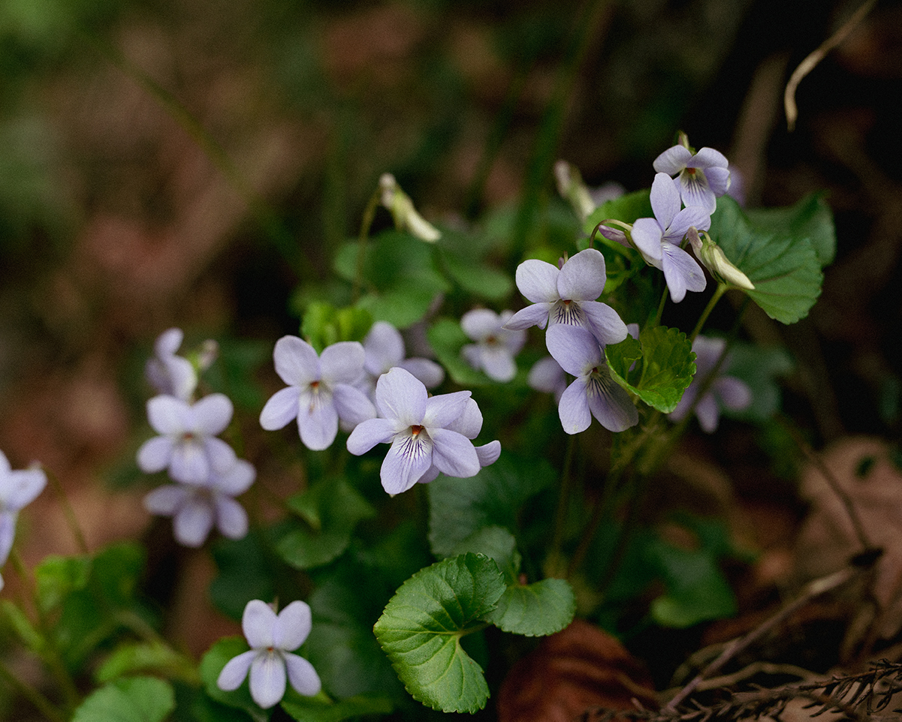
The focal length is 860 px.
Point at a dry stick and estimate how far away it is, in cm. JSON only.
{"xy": [767, 627], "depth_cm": 15.9}
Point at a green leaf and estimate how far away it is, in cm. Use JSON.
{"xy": [440, 631], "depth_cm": 14.0}
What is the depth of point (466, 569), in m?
0.139
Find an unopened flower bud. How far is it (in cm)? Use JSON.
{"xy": [717, 260], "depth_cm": 13.6}
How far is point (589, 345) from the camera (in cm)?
13.9
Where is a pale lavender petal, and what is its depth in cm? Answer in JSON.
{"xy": [406, 462], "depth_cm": 13.9}
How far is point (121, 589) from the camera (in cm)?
19.9
